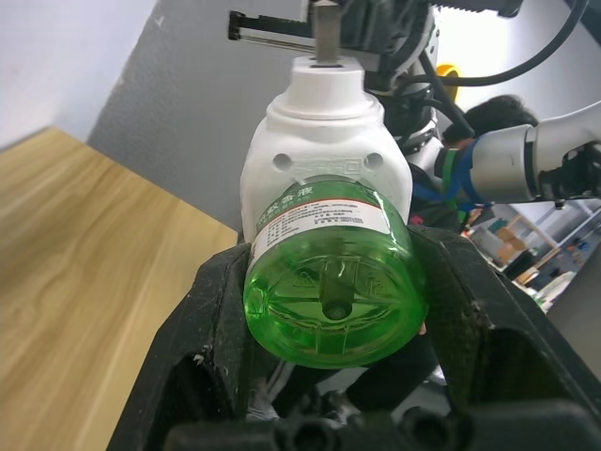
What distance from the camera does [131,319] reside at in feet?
1.02

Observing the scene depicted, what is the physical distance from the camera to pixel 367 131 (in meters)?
0.10

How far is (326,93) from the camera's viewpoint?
98 mm

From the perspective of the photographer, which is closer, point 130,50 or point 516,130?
point 516,130

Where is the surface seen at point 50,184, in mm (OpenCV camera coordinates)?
(-249, -40, 369)

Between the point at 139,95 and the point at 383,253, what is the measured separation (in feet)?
2.31

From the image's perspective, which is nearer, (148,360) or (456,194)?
(148,360)

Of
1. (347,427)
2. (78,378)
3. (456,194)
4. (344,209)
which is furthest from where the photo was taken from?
(456,194)

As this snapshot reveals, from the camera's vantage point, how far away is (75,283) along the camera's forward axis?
0.987 feet

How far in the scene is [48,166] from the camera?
390 mm

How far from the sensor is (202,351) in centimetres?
6.1

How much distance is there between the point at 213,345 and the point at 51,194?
378 millimetres

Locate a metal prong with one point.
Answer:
(326, 28)

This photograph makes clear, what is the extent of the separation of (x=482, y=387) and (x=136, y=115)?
2.439ft

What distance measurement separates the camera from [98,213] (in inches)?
15.05

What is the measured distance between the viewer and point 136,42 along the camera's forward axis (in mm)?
610

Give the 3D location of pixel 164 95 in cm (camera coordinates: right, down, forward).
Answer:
(-24.7, -23.5, 67.6)
